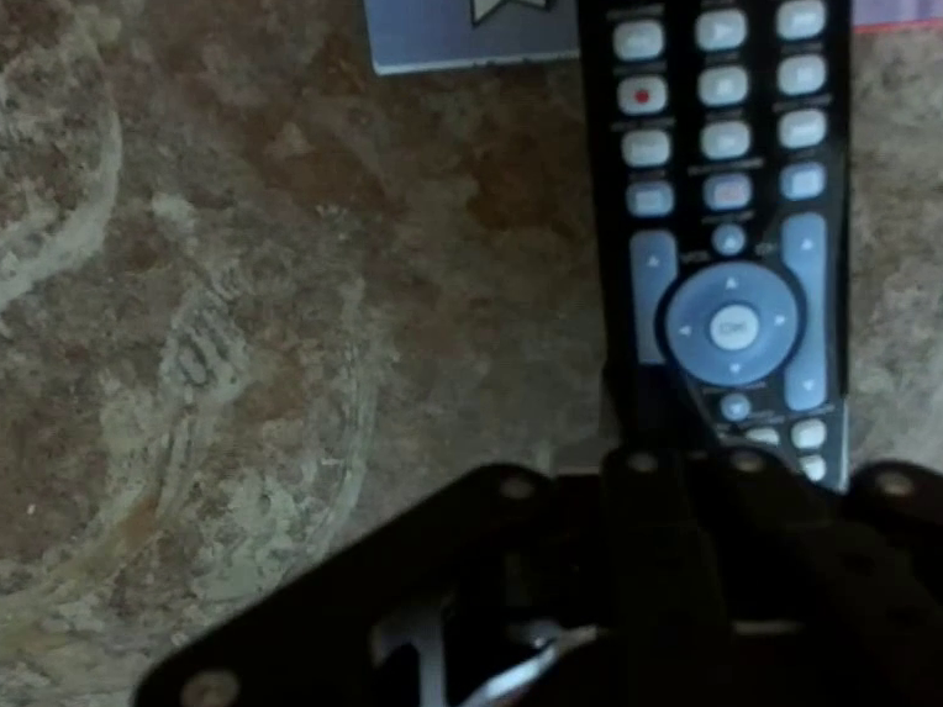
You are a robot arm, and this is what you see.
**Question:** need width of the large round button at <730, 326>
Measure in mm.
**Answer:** Roughly 23 mm.

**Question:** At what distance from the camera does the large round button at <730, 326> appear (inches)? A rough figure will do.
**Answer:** Roughly 6 in.

